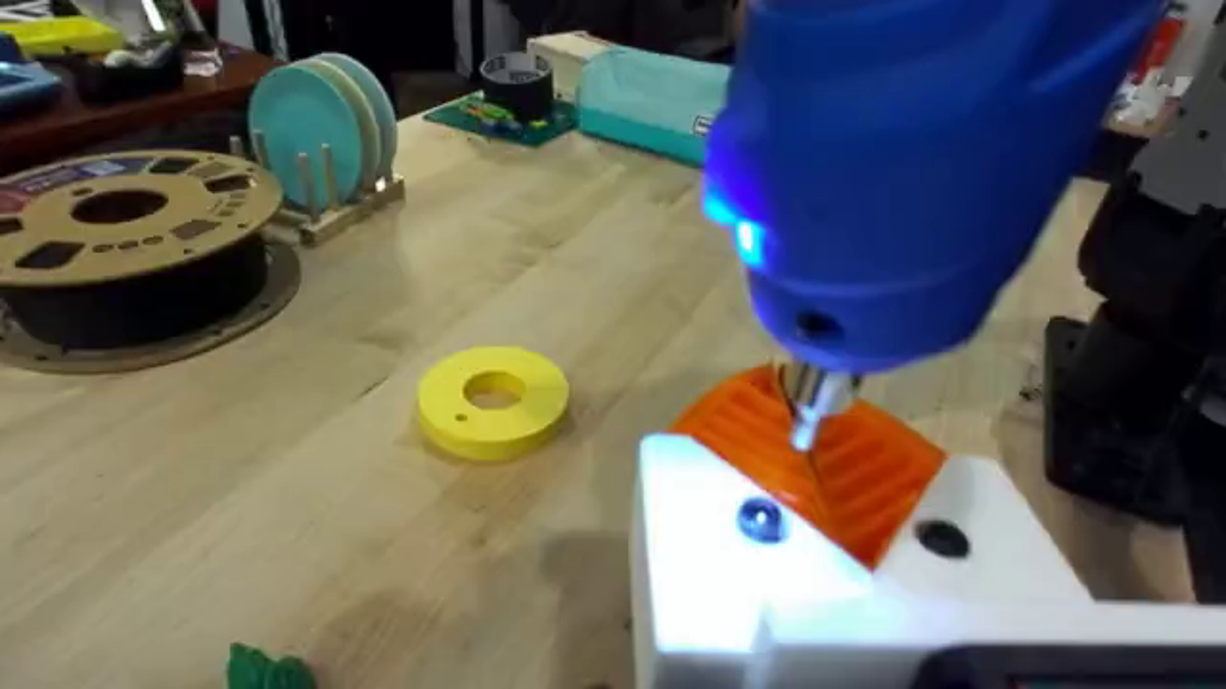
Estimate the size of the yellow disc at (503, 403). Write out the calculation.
Actual size ≈ 8.5 cm
Endpoints: (418, 403), (566, 403)
Size in the image = 566 − 418 = 148 px
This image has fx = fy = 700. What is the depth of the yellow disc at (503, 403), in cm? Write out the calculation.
Distance from the camera = focal length × actual size / size in the image = 700 × 8.5 / 148 = 40.2 cm
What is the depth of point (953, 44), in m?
0.065
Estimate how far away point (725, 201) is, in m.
0.088
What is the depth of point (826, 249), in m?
0.081
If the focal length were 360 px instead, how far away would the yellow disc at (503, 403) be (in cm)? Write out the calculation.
Distance from the camera = focal length × actual size / size in the image = 360 × 8.5 / 148 = 20.7 cm
